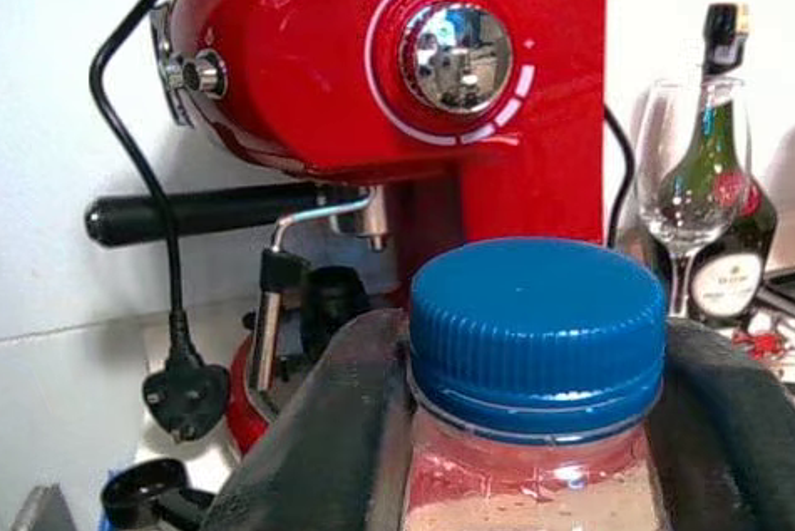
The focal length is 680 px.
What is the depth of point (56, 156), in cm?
45.9
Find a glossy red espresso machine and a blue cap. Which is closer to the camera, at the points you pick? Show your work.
Glossy red espresso machine: at (420, 74), depth: about 29.2 cm
Blue cap: at (536, 330), depth: about 6.9 cm
Comparison: 6.9 < 29.2
Answer: blue cap
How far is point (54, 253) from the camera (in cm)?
48.2
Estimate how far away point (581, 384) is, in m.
0.070
